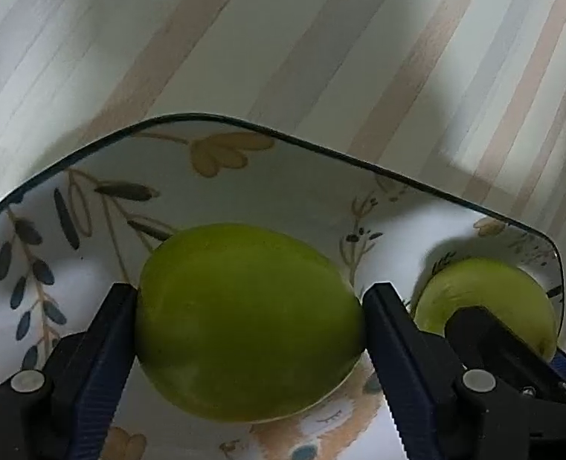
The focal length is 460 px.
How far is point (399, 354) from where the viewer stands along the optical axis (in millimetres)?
94

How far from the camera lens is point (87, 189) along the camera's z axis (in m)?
0.110

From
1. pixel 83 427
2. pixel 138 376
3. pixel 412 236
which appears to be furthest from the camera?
pixel 412 236

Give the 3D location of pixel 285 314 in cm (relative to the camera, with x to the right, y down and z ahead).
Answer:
(0.1, 1.9, 10.0)

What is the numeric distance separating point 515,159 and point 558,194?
0.054 meters

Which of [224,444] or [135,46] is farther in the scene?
[224,444]

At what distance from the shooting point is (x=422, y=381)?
8.2 centimetres

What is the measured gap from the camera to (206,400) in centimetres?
10.2

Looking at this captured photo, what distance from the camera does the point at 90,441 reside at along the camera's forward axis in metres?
0.075

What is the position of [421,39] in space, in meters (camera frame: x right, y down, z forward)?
(0.056, -0.073, 0.163)

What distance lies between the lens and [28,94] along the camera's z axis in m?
0.114

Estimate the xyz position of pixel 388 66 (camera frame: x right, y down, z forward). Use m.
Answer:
(0.040, -0.060, 0.160)

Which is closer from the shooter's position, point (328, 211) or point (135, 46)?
point (135, 46)

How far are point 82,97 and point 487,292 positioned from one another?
151mm

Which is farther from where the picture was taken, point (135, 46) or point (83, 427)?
point (135, 46)

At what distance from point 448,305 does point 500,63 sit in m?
0.113

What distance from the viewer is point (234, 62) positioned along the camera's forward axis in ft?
0.448

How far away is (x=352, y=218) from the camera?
0.502ft

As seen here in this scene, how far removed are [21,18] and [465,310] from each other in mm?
169

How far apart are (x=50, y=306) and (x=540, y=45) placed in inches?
9.62

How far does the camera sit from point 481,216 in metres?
0.164

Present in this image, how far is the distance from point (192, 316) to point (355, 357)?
44 mm

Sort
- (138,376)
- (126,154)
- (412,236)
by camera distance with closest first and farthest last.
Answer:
(126,154), (138,376), (412,236)
